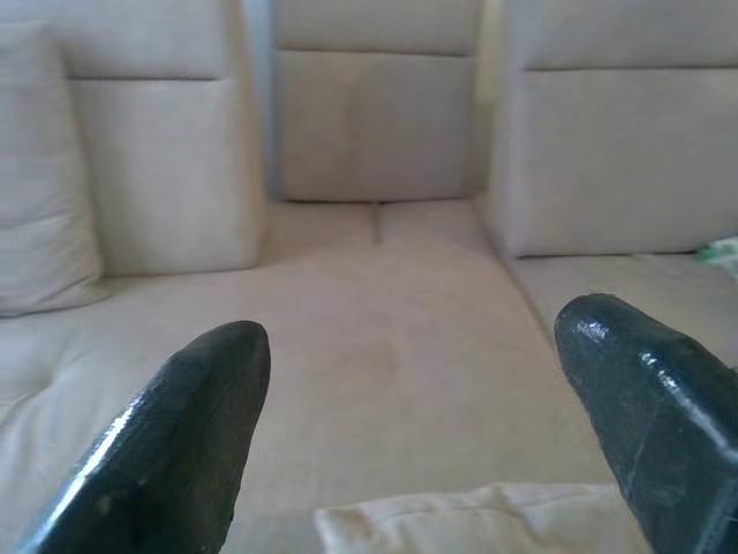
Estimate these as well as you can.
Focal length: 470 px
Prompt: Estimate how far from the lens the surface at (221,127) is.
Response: 938 millimeters

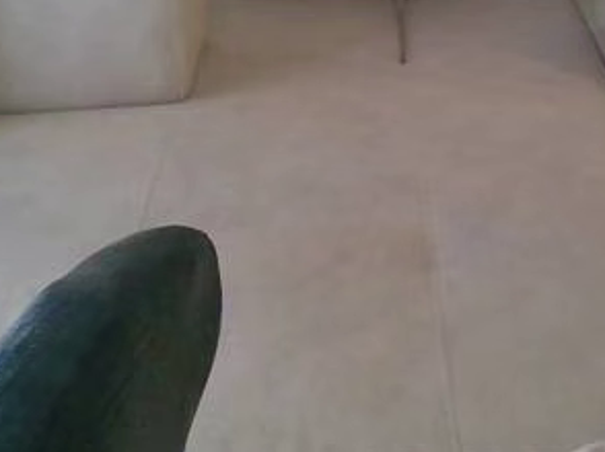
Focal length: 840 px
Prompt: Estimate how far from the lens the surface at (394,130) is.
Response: 983 millimeters

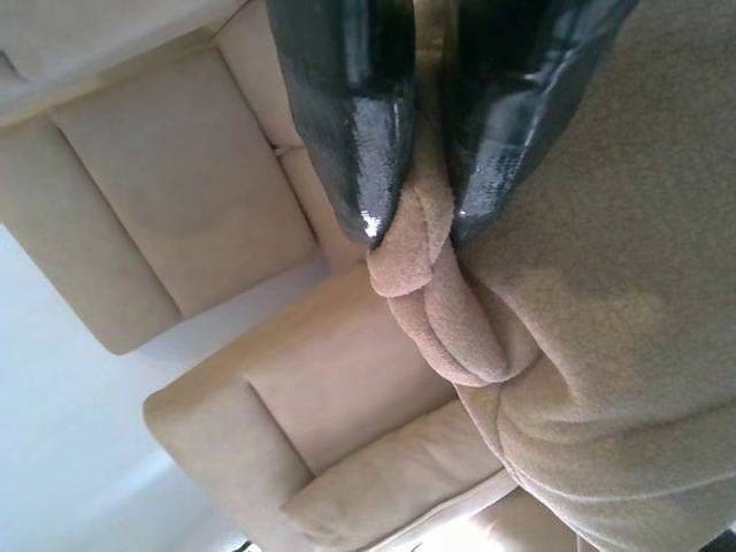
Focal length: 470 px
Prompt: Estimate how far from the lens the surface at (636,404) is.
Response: 107 millimeters

